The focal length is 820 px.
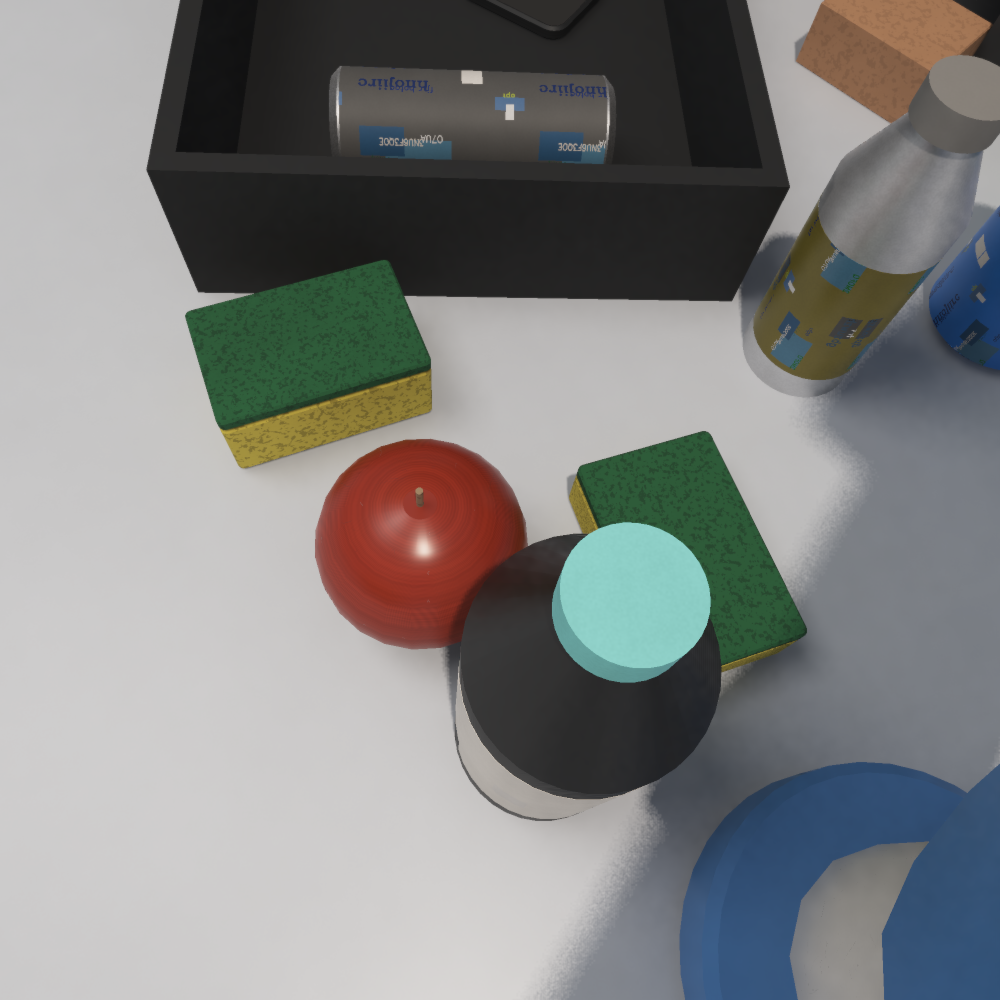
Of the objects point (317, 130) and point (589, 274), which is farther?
point (317, 130)

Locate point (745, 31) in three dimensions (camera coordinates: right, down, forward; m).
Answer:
(0.114, -0.217, 0.378)

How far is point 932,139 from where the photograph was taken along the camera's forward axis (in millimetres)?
268

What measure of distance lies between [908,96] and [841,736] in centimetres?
35.2

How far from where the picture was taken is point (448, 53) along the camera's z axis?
0.463 metres

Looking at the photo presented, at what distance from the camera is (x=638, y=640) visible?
0.515 ft

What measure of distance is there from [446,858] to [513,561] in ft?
0.464

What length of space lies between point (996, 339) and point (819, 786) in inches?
9.13

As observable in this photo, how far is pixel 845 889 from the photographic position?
24.3cm

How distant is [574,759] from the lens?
0.615ft

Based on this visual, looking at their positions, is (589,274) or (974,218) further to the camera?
(974,218)

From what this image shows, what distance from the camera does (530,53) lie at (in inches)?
18.42

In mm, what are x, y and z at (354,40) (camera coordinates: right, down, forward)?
(-83, -261, 463)

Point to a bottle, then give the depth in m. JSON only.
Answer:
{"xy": [877, 232], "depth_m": 0.293}

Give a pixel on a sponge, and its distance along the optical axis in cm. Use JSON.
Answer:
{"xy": [311, 362], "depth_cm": 32.9}

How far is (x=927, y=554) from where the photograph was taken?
1.169ft

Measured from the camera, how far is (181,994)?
27.2cm

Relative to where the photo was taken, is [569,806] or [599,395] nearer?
[569,806]

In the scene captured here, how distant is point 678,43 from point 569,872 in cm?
43.6
